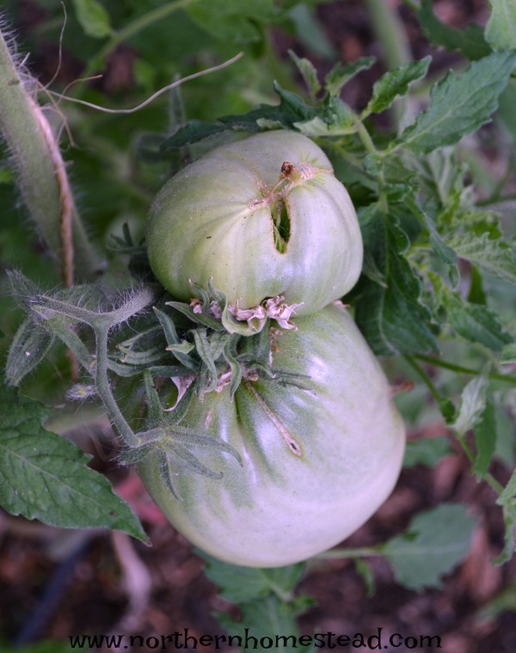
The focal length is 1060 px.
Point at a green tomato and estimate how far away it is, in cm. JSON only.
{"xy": [291, 451], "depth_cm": 34.2}
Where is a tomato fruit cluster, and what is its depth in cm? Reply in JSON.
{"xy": [266, 421], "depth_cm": 34.3}
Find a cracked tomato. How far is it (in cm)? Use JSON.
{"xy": [257, 225], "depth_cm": 31.8}
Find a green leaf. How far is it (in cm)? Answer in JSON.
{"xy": [248, 120], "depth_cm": 35.8}
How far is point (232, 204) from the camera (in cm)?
31.7
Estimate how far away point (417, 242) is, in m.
0.38
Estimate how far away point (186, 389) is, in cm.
33.8
